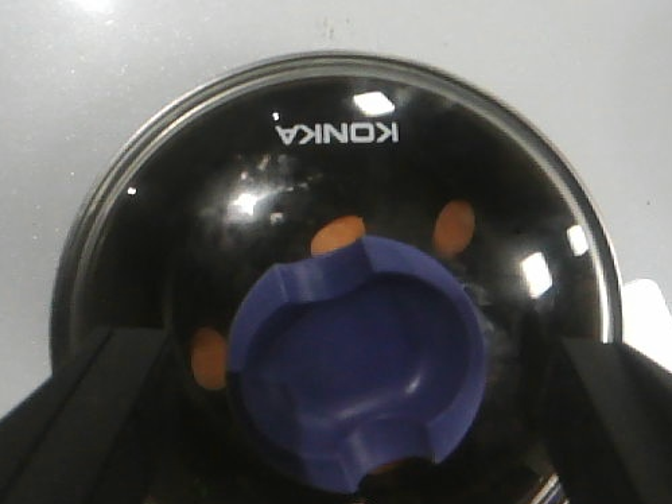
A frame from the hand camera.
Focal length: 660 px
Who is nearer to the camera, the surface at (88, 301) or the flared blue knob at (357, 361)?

the flared blue knob at (357, 361)

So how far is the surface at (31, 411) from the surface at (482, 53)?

254mm

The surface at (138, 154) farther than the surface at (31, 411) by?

113mm

